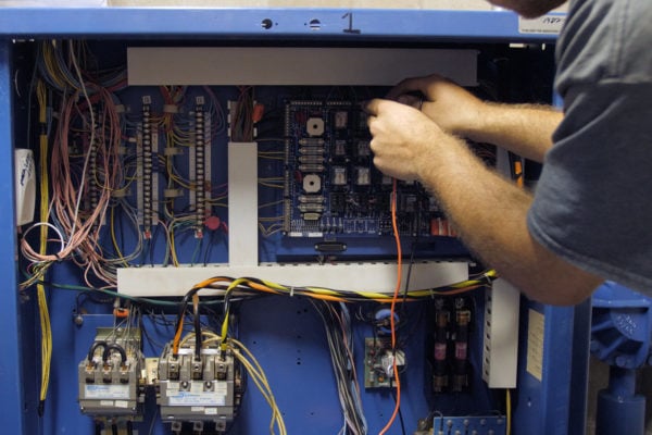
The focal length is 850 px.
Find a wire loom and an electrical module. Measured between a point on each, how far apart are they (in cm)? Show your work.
Wire loom: pixel (335, 294), depth: about 125.8 cm
Electrical module: pixel (113, 378), depth: about 123.8 cm
Difference in the image plane: about 34.4 cm
Depth difference = 125.8 - 123.8 = 2.0 cm
Distance = sqrt(difference in the image plane^2 + depth difference^2) = sqrt(34.4^2 + 2.0^2) = 34.5 cm
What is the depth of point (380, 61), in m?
1.237
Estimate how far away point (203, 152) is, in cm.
131.7
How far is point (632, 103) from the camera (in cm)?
82.5
